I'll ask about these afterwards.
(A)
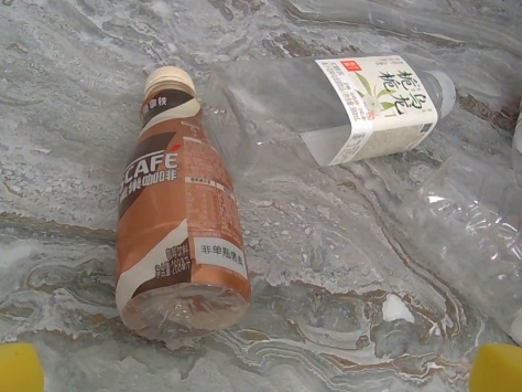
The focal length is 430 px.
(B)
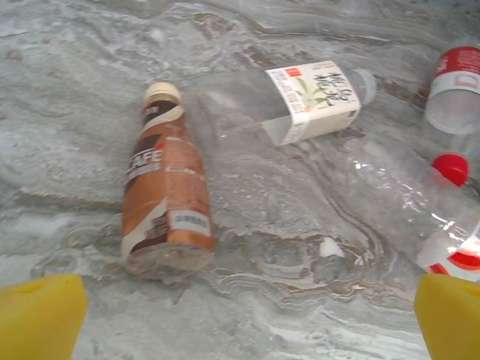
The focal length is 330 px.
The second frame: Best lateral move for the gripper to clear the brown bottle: right.
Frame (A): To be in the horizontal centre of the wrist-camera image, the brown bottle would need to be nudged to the right.
